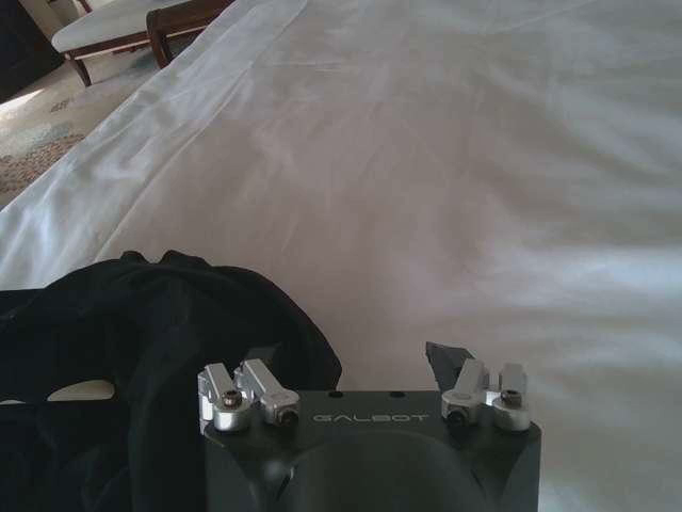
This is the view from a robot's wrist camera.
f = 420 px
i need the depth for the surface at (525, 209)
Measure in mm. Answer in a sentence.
Looking through the camera, the surface at (525, 209) is about 289 mm away.
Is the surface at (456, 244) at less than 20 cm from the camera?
no
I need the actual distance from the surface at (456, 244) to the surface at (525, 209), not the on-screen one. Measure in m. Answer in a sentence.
The distance of the surface at (456, 244) from the surface at (525, 209) is about 0.055 m.
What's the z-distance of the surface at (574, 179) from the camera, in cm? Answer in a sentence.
From where the picture was taken, the surface at (574, 179) is about 29.5 cm away.
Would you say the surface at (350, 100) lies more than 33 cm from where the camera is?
yes
